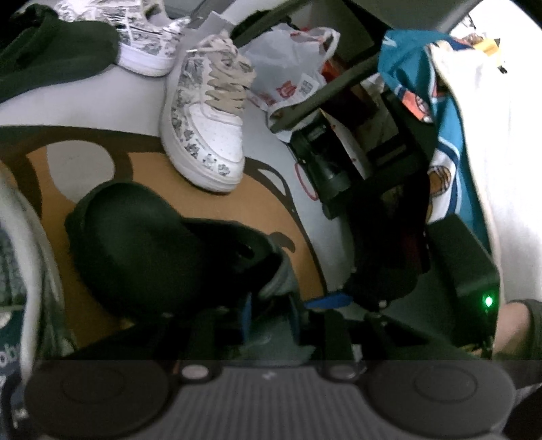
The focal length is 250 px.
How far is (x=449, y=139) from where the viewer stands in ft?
0.82

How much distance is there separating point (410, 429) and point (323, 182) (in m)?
0.53

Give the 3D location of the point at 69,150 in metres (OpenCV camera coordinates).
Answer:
(-0.198, -0.088, 0.177)

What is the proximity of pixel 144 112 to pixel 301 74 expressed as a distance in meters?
0.37

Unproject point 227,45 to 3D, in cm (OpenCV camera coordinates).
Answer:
(-5.8, -26.8, 26.7)

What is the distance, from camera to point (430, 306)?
0.16 meters

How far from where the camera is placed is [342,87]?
17.01 inches

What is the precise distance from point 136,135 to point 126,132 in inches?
0.55

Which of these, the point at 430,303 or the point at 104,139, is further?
the point at 104,139

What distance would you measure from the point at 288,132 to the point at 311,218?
0.22m

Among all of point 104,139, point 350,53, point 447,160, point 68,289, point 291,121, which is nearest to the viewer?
point 68,289

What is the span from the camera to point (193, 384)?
53mm

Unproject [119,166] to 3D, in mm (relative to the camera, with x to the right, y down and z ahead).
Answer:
(-155, -76, 220)

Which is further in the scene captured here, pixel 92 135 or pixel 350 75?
pixel 350 75

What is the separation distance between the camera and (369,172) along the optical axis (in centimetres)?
56.3

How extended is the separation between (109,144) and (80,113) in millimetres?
61

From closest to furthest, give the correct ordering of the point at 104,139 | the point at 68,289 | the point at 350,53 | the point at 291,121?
the point at 68,289 → the point at 104,139 → the point at 291,121 → the point at 350,53

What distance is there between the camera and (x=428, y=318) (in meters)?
0.15

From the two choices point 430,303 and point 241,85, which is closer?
point 430,303

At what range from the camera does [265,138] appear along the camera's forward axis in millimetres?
490

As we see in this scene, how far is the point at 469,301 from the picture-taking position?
11.2 centimetres

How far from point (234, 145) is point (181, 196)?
0.09 meters

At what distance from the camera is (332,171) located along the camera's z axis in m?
0.52
